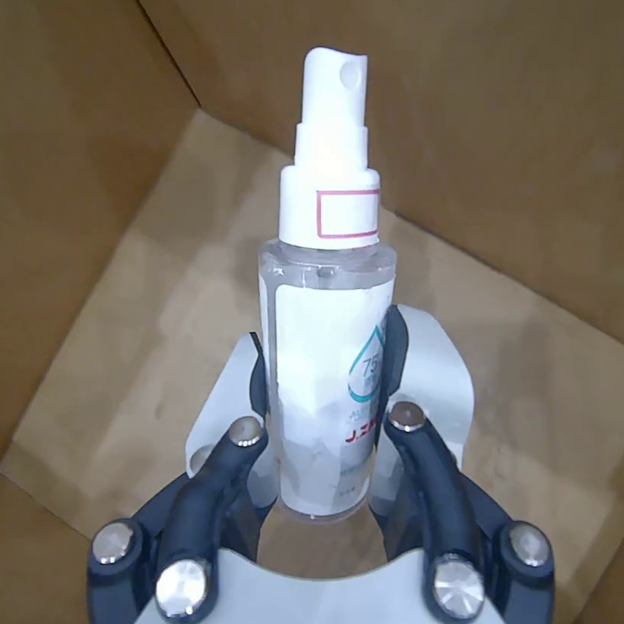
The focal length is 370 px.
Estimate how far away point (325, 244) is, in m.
0.09
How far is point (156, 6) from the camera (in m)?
0.12
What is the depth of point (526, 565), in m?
0.06
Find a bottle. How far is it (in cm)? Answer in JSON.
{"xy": [326, 273], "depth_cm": 8.6}
